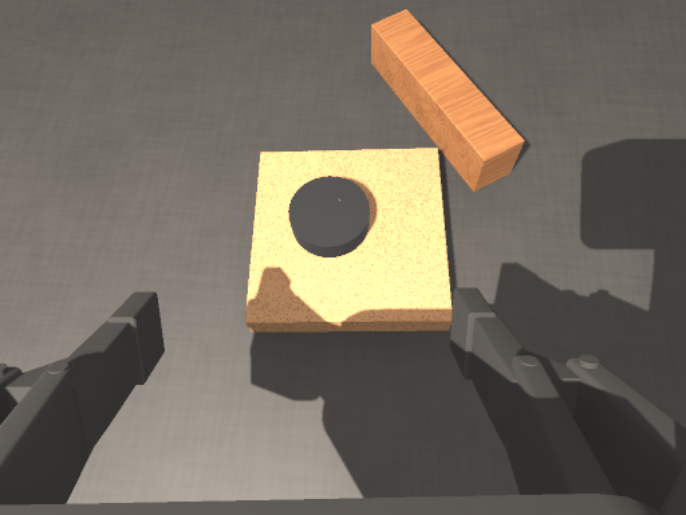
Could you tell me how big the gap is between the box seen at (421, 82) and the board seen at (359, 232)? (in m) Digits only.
0.009
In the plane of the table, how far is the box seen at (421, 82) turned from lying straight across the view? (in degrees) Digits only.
61
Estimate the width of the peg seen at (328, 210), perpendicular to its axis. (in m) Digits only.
0.046
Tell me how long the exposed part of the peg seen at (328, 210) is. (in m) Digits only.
0.014
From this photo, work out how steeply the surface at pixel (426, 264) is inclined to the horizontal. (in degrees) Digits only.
0
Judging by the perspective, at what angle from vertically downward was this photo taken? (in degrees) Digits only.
25
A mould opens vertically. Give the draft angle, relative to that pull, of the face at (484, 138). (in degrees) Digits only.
90
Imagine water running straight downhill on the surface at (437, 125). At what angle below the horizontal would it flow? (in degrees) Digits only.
90
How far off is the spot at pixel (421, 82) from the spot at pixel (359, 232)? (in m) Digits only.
0.110
